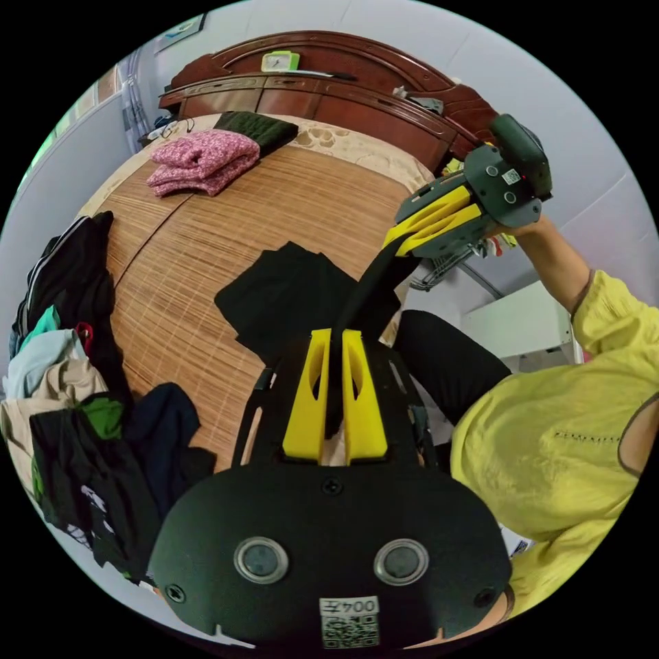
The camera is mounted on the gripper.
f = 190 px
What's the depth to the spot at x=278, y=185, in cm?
Approximately 64.7 cm
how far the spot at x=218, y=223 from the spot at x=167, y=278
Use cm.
Approximately 25.9 cm
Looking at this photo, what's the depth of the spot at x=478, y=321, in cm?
Approximately 134.0 cm
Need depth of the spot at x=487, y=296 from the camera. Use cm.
Approximately 176.9 cm
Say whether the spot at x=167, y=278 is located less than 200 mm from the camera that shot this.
No
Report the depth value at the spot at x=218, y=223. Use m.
Approximately 0.544 m
